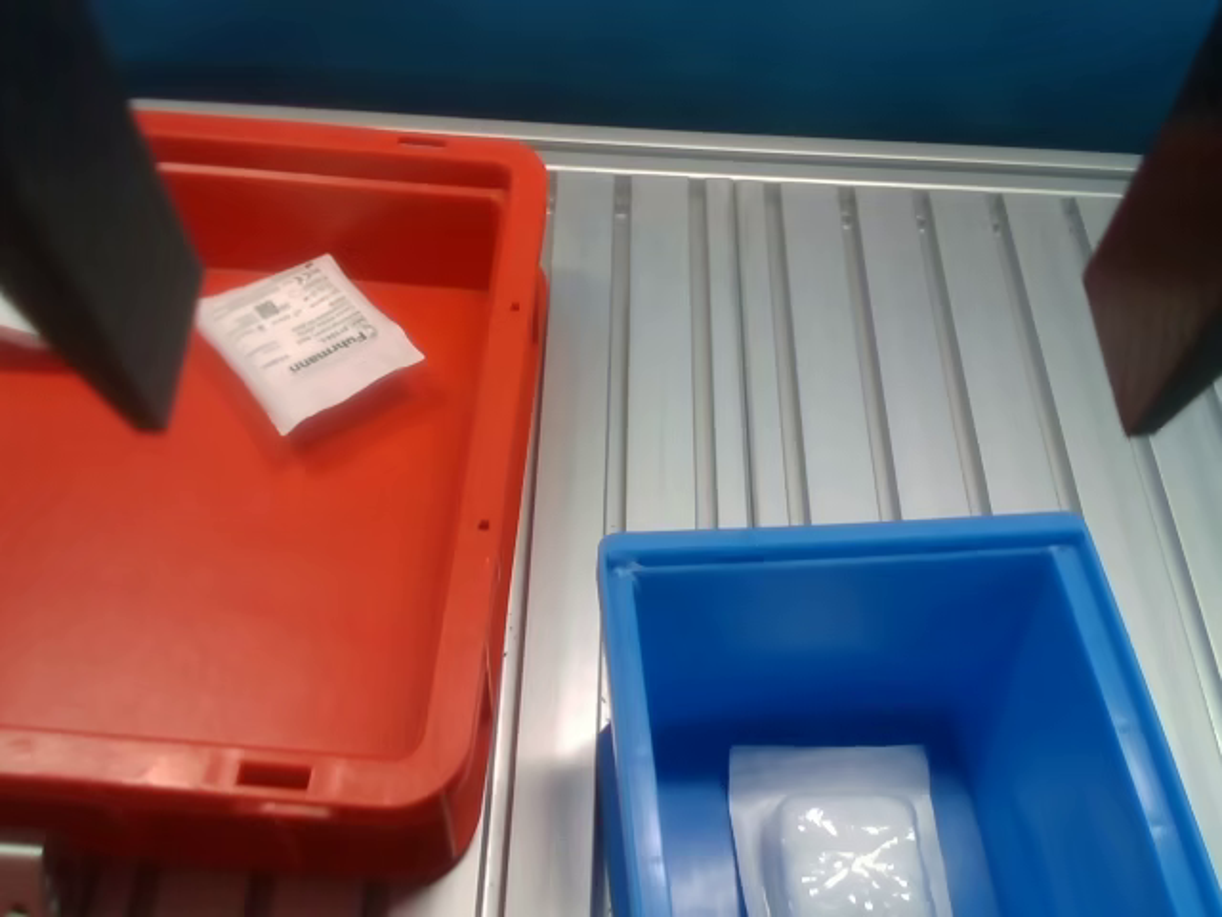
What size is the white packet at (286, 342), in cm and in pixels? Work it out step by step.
Actual size ≈ 6.6 cm
Edge pixels: (235, 370), (368, 299)
Size in the image = sqrt((368 - 235)^2 + (370 - 299)^2) = 151 px
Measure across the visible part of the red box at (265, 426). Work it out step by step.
Actual size ≈ 30.8 cm
Edge pixels: (226, 864), (292, 124)
Size in the image = sqrt((292 - 226)^2 + (864 - 124)^2) = 743 px
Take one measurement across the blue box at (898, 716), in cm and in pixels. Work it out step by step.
Actual size ≈ 15.3 cm
Edge pixels: (613, 716), (1156, 716)
Size in the image = 1156 - 613 = 543 px
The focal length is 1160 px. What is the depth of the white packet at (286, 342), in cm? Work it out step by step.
Depth = focal length * actual size / size in the image = 1160 * 6.6 / 151 = 50.7 cm
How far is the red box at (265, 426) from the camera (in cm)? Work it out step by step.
Depth = focal length * actual size / size in the image = 1160 * 30.8 / 743 = 48.1 cm
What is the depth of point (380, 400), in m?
0.527
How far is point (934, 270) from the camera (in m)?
0.602
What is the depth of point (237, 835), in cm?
37.6
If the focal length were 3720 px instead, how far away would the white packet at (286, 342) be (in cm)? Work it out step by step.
Depth = focal length * actual size / size in the image = 3720 * 6.6 / 151 = 162.6 cm
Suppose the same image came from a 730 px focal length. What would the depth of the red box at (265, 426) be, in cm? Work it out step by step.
Depth = focal length * actual size / size in the image = 730 * 30.8 / 743 = 30.3 cm
